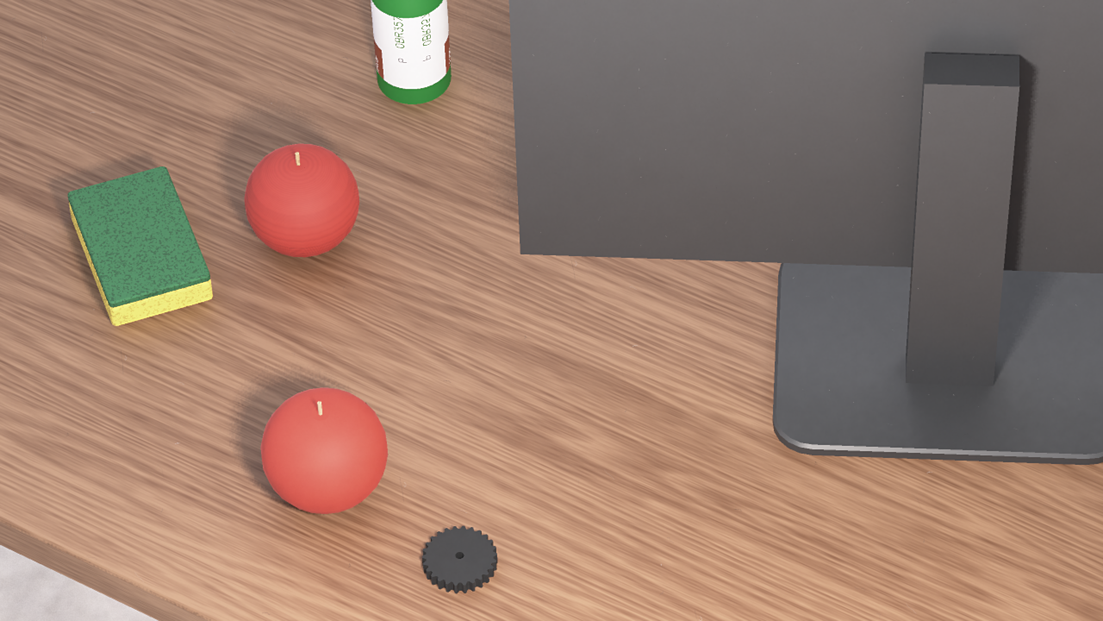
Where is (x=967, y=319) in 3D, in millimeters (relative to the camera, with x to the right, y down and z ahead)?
(256, 6, 2554)

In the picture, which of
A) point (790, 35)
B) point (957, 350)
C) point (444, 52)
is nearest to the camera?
point (790, 35)

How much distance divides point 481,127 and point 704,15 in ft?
1.28

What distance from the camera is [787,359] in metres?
2.62

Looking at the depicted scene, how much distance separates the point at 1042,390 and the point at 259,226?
20.11 inches

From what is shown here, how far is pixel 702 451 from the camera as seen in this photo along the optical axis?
2.58 meters

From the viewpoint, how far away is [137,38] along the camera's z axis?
2833 millimetres

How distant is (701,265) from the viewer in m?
2.69

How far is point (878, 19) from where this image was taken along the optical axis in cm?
239.9

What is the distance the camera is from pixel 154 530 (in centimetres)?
255.4

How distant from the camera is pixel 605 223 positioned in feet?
8.36

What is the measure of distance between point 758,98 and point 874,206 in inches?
4.57

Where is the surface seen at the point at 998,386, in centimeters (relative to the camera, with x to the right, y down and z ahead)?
(28.1, 4.8, 259.9)

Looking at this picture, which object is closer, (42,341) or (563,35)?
(563,35)

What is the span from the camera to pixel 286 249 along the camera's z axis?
2669mm

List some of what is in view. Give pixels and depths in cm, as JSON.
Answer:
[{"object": "gear", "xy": [459, 559], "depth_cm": 252.3}]

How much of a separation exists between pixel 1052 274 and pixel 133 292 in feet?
1.94

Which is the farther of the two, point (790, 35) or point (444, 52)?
point (444, 52)
